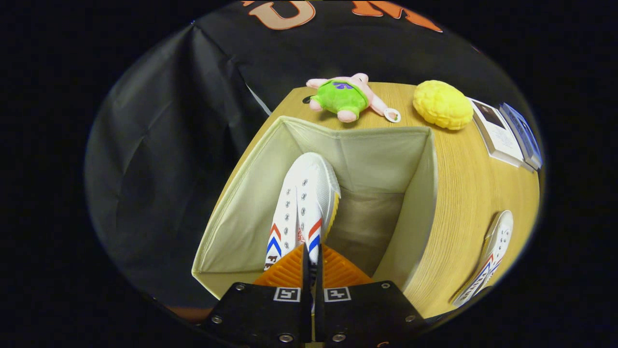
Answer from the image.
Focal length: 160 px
<question>Is point (354, 184) nearer the camera than point (278, 148), or is it the reverse?</question>
<answer>point (278, 148)</answer>
<question>Where in the image can you see an open beige fabric storage box?</question>
<answer>(231, 217)</answer>
<question>Depth of point (377, 159) from the viewer in metres?</question>
<answer>roughly 0.158 m</answer>
